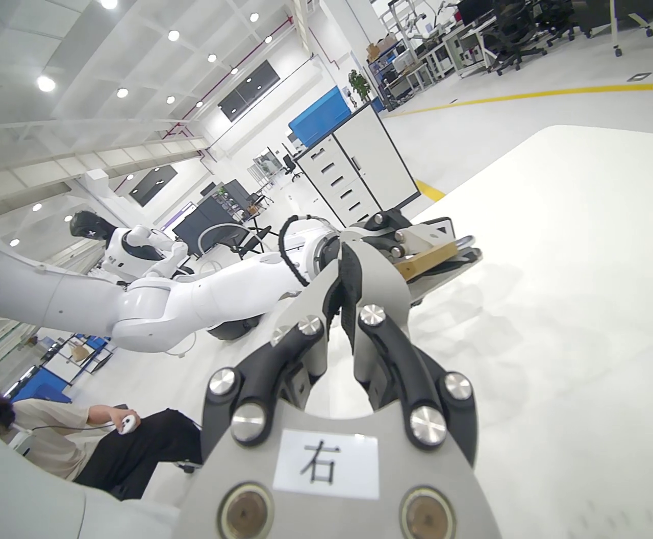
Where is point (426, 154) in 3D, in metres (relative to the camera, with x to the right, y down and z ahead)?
(1.083, -1.204, 2.829)

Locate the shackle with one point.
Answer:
[467,240]

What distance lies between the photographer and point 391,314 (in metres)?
0.096

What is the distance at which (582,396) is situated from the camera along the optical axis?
0.181 m

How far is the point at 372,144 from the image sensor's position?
197.1 centimetres

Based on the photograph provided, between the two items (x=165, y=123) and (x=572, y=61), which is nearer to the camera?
(x=572, y=61)

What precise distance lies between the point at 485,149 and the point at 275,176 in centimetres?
495.0

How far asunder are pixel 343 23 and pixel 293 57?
1.473 m

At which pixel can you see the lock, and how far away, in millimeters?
(428, 258), 138 millimeters

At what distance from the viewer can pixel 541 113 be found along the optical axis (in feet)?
6.248

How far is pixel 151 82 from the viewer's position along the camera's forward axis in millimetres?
4104

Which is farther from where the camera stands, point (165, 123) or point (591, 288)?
point (165, 123)

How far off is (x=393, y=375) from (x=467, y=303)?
0.288 metres

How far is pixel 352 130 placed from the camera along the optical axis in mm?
1911

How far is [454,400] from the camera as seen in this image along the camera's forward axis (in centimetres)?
6.5

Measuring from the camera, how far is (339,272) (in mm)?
117

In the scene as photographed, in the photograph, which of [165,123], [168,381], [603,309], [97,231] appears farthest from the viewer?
[165,123]

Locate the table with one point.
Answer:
[560, 255]

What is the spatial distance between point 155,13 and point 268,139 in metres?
3.211

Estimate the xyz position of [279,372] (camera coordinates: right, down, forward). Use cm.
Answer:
(-1.6, 3.5, 7.3)
